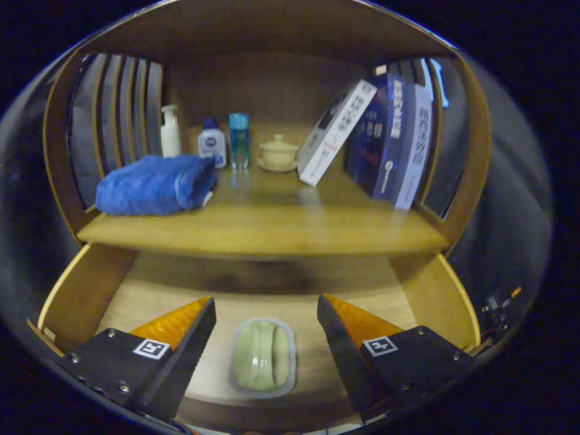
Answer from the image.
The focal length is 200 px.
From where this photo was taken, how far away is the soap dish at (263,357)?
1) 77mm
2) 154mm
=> 2) 154mm
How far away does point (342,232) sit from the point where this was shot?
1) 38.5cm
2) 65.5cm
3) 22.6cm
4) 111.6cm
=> 3) 22.6cm
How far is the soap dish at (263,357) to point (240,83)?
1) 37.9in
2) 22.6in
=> 2) 22.6in
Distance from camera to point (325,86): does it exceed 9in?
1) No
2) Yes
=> 2) Yes
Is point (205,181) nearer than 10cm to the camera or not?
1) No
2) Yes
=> 1) No
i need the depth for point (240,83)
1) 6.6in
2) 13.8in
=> 2) 13.8in
